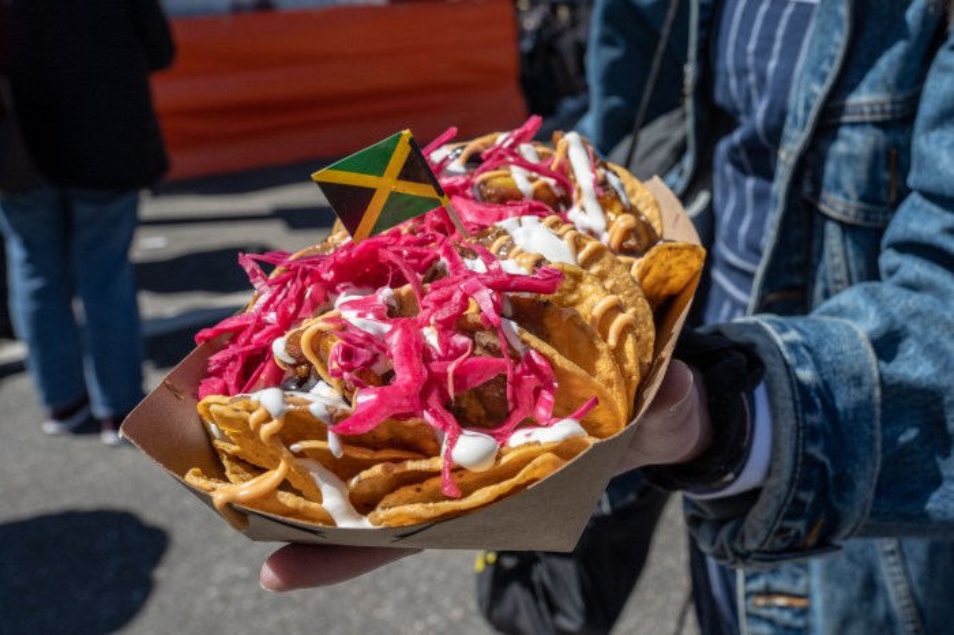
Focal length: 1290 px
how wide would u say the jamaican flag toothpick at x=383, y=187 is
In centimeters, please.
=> 3.8 cm.
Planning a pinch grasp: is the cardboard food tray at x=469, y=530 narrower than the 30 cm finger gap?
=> Yes.
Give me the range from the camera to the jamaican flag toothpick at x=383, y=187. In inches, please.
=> 16.6 in.
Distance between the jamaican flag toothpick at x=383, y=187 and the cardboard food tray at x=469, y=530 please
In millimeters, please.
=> 117 mm.
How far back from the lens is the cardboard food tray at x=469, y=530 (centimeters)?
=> 38.2 cm.
